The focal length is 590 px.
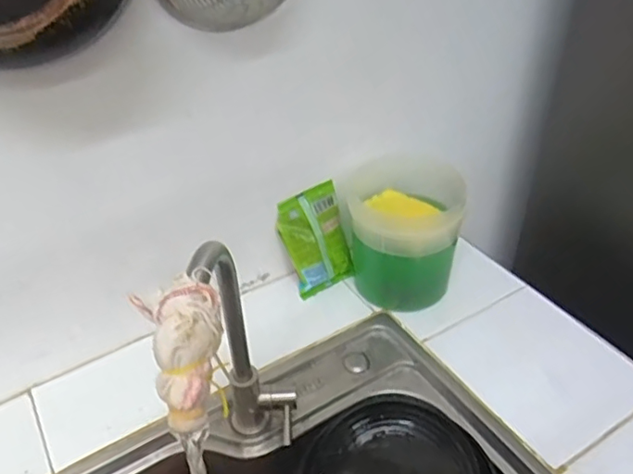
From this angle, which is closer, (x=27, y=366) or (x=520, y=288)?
(x=27, y=366)

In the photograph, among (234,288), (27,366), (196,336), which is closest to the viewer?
(196,336)

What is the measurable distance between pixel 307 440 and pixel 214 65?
41.0 cm

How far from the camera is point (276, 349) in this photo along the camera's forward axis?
780 millimetres

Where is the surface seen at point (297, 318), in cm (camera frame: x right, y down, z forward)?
(-2.6, 10.9, 78.6)

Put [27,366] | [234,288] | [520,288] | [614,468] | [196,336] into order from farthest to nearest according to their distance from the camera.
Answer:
1. [520,288]
2. [27,366]
3. [614,468]
4. [234,288]
5. [196,336]

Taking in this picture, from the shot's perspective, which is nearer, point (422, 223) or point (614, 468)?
point (614, 468)

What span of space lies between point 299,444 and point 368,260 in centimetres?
23.9

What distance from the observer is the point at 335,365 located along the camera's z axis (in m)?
0.691

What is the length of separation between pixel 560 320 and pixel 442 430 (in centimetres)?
26.1

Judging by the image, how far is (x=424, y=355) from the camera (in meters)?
0.691

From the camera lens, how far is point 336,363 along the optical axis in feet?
2.269

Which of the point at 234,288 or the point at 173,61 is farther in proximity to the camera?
the point at 173,61

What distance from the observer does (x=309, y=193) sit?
747mm

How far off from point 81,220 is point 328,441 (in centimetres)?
34.3

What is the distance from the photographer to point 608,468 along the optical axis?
0.571 metres

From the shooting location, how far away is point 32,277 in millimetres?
616

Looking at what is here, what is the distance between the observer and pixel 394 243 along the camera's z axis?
2.232 ft

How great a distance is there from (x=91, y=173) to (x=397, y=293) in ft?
1.269

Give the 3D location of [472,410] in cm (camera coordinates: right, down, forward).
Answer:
(16.9, 18.8, 63.6)

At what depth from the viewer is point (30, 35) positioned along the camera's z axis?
0.422 meters

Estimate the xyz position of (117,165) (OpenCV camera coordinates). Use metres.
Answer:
(-0.207, -0.075, 0.612)

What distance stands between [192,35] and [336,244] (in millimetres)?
332
